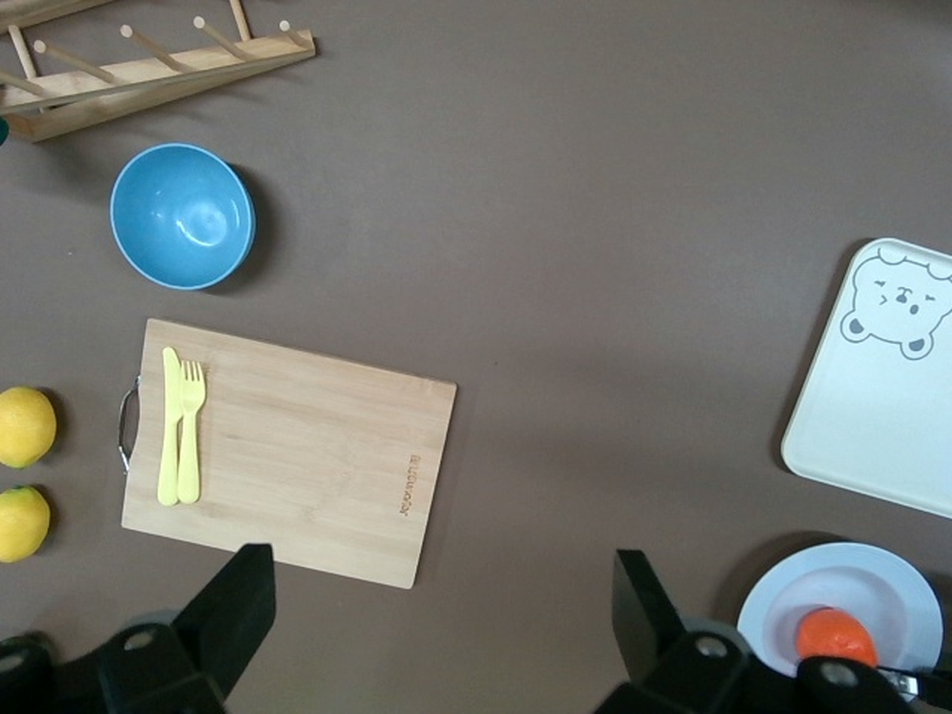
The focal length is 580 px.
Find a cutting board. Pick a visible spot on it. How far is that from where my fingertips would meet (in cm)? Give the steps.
Where the fingertips would meet: pixel (444, 581), depth ≈ 16.4 cm
Cutting board: pixel (322, 446), depth ≈ 61.8 cm
Forward = object depth - fingertip depth = 61.8 - 16.4 = 45.4 cm
Right of the fingertips ≈ -16.0 cm
Down from the fingertips ≈ 2.7 cm
Total distance = √(forward² + right² + down²) = √(45.4² + (-16.0)² + 2.7²) = 48.2 cm
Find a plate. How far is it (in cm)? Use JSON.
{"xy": [857, 579], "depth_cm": 64.8}
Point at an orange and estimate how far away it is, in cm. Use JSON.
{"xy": [830, 632], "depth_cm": 63.6}
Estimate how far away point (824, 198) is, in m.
0.59
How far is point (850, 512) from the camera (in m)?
0.65
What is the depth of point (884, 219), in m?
0.59
